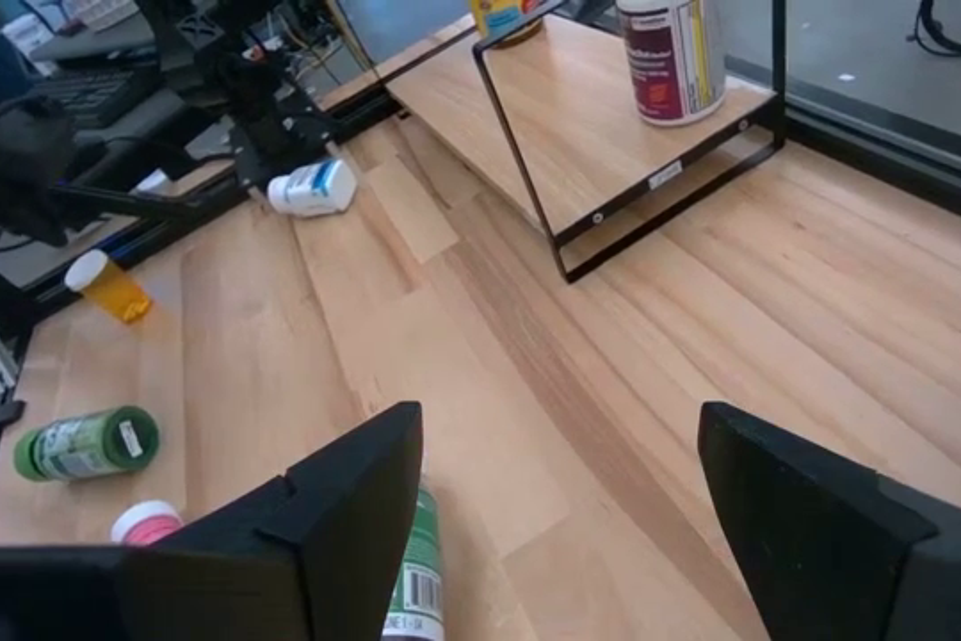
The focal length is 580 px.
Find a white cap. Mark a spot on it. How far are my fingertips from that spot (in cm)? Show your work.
Where the fingertips would meet: at (569, 422), depth ≈ 10.9 cm
White cap: at (88, 266), depth ≈ 58.0 cm
Ahead = object depth − fingertip depth = 58.0 − 10.9 = 47.1 cm
Right of the fingertips ≈ -44.2 cm
Down from the fingertips ≈ -7.7 cm
Distance = √(ahead² + right² + down²) = √(47.1² + (-44.2)² + (-7.7)²) = 65.0 cm
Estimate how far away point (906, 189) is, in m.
0.374
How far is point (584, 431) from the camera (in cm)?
34.1
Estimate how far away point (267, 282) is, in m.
0.568
